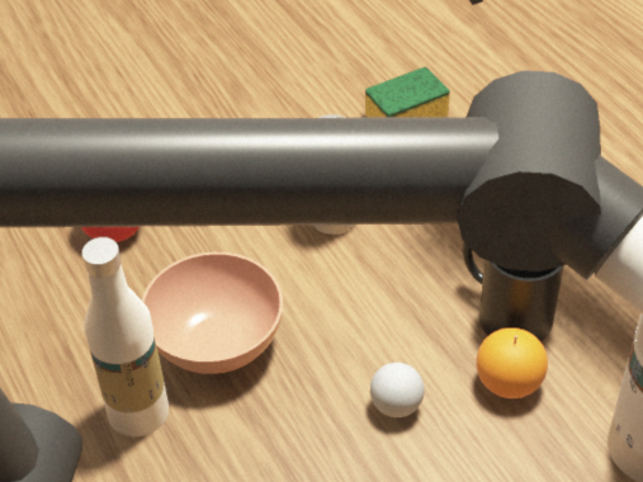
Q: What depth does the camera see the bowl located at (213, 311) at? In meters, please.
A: 1.221 metres.
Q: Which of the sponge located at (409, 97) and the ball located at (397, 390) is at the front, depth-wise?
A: The ball.
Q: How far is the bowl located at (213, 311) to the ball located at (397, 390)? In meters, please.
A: 0.230 metres.
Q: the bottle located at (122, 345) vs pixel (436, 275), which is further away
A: Pixel (436, 275).
